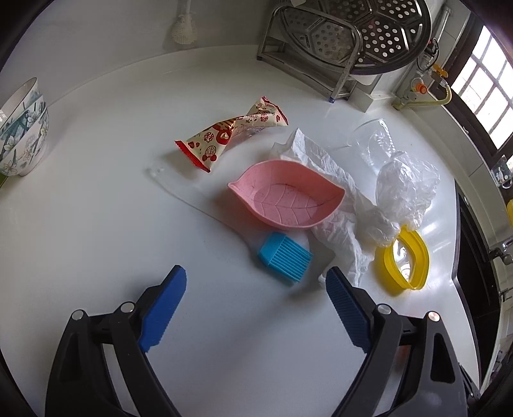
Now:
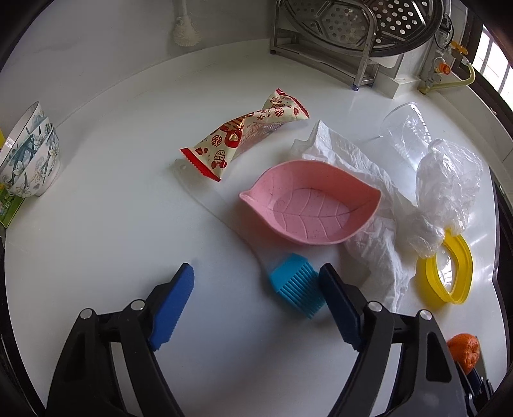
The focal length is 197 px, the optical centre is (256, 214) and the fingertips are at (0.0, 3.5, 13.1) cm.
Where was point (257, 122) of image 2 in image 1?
[244, 124]
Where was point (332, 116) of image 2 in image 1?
[308, 124]
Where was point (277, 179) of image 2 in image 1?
[258, 175]
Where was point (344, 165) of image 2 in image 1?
[314, 167]
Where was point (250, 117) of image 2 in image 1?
[240, 120]
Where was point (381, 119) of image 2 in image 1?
[351, 131]
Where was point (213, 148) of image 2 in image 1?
[205, 143]
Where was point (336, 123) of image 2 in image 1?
[311, 130]
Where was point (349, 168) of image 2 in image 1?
[319, 170]
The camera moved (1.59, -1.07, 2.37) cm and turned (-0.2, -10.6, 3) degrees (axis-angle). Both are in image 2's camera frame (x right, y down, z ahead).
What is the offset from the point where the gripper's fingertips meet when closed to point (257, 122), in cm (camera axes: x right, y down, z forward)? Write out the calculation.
Match in image 1: (244, 124)
Lens distortion: too large to triangulate
Depth by eye ~ 14.8 cm
Right of the camera ~ 0.1 cm
Down from the camera ~ -7.6 cm
From the fingertips = (right, down, depth) - fingertips = (0.1, -7.6, 14.8) - (0.0, 3.5, 13.1) = (0.1, -11.1, 1.7) cm
If I closed now, would that point be between the fingertips? no
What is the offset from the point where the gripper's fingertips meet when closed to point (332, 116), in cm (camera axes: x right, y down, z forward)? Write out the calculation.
Match in image 1: (308, 124)
Lens distortion: too large to triangulate
Depth by eye ~ 20.7 cm
Right of the camera ~ 9.4 cm
Down from the camera ~ -12.1 cm
From the fingertips = (right, down, depth) - fingertips = (9.4, -12.1, 20.7) - (0.0, 3.5, 13.1) = (9.4, -15.6, 7.6) cm
If I closed now, would that point be between the fingertips? no
